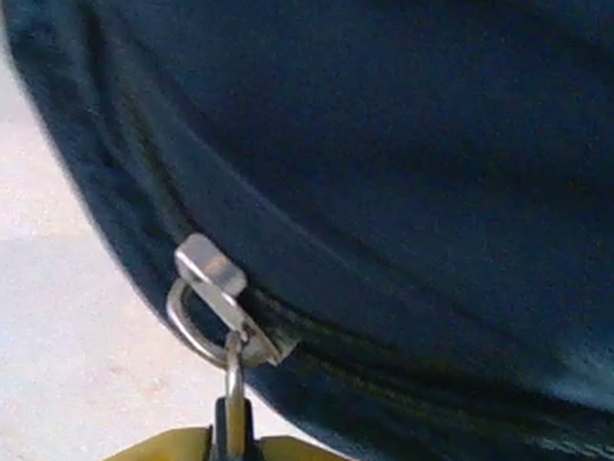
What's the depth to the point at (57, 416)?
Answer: 23.1 centimeters
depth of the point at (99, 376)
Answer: 21.7 centimeters
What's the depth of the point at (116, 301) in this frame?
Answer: 20.9 centimeters
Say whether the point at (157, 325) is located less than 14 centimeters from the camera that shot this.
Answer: nope
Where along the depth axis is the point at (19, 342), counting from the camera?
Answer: 23.8 centimeters
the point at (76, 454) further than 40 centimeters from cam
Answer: nope
